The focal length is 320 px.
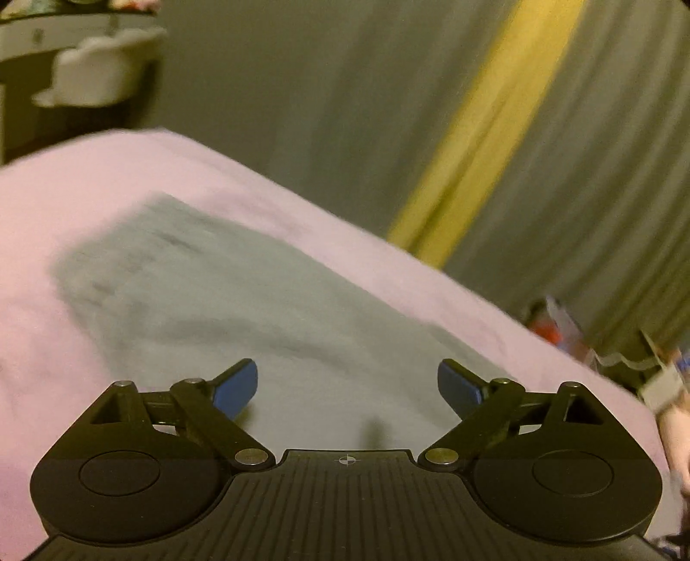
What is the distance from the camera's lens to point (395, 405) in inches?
9.14

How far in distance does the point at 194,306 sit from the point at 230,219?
12.6 cm

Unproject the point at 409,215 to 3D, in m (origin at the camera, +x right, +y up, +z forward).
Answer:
(0.214, 0.247, 1.125)

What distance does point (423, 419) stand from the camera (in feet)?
0.760

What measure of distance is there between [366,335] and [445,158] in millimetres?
922

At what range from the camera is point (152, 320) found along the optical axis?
0.645 ft

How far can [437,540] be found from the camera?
0.039 m

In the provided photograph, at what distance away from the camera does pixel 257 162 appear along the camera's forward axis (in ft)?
3.725

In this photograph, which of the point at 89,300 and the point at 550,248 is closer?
the point at 89,300

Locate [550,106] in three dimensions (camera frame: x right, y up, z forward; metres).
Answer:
(0.691, 0.612, 0.817)

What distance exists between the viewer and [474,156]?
99.7cm

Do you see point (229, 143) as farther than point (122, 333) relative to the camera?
Yes

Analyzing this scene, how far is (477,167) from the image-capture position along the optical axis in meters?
1.008

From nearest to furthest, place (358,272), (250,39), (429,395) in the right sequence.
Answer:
(429,395), (358,272), (250,39)

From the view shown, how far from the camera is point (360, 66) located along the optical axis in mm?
894

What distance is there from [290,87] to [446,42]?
0.560 m

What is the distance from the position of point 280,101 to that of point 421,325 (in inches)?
40.44
